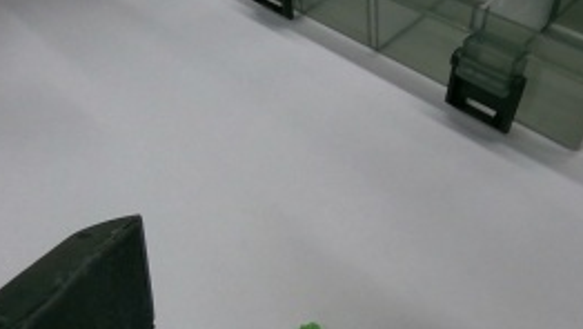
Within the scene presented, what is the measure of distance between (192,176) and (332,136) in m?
0.06

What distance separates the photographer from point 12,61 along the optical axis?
0.26m

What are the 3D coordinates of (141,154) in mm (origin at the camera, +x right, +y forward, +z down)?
(-60, 201, -4)

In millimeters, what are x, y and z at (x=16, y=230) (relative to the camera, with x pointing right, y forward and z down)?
(-101, 186, 25)

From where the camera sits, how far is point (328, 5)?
0.727ft

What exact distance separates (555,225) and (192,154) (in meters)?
0.14

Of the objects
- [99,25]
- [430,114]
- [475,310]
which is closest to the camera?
[475,310]

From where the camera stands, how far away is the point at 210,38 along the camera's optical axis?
24.5cm

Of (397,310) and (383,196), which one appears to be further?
(383,196)

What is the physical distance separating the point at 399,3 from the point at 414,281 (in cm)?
10.5

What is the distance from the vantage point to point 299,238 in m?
0.16

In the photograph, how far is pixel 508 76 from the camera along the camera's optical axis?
0.518 ft

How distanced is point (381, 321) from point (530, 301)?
44 mm

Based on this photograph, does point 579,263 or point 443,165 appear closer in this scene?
point 579,263

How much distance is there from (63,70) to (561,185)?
226mm

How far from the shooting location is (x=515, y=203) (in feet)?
0.51

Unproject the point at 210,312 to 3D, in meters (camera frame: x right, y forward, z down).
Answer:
(-0.025, 0.151, 0.046)

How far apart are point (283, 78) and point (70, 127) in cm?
9.4

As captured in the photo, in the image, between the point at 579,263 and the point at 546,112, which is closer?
the point at 579,263

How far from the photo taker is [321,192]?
6.82 inches

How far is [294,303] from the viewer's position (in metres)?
0.15

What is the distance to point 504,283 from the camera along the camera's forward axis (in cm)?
13.9

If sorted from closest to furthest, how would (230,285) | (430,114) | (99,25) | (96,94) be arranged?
(230,285)
(430,114)
(96,94)
(99,25)
